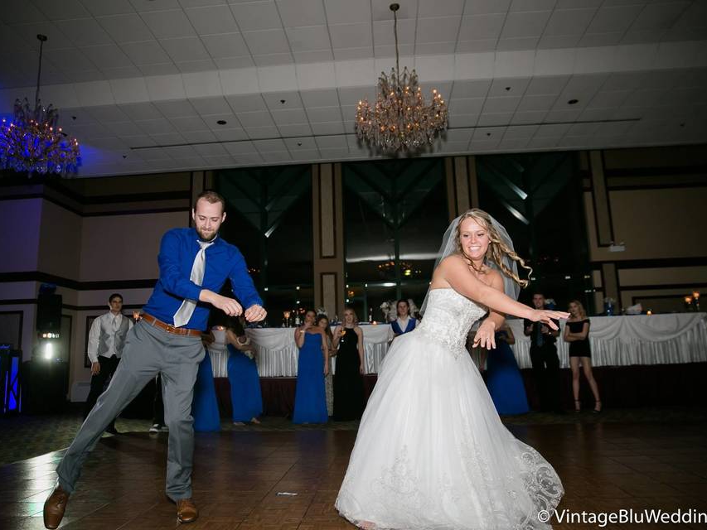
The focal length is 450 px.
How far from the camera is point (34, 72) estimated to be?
709 centimetres

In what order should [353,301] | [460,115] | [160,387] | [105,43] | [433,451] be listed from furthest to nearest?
[353,301] → [460,115] → [105,43] → [160,387] → [433,451]

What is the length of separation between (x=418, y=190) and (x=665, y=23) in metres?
5.43

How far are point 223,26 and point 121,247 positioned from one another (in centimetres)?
643

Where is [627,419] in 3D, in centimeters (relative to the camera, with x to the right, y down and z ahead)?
(319, 180, 531)

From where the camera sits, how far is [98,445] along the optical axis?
4.21m

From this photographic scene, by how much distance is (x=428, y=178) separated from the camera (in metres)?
10.9

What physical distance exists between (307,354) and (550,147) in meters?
7.44

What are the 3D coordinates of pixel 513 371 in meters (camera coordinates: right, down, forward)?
(2.06, 1.37, 5.84)

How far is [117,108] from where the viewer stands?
25.0 feet

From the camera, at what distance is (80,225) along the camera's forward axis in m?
10.7

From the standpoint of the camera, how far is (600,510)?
7.40 feet

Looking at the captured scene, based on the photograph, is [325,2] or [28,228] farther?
[28,228]

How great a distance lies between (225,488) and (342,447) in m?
1.47

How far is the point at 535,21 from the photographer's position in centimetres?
646

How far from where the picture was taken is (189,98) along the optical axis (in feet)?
24.5

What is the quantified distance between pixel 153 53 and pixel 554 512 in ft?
24.7

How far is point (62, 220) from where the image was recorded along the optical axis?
10.00m

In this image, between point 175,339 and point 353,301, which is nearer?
point 175,339

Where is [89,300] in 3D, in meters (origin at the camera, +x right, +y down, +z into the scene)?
(-6.18, 0.82, 10.32)

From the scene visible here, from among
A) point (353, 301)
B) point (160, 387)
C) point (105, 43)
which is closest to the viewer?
point (160, 387)

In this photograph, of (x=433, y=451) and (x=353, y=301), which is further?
(x=353, y=301)

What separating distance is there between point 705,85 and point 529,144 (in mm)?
3022
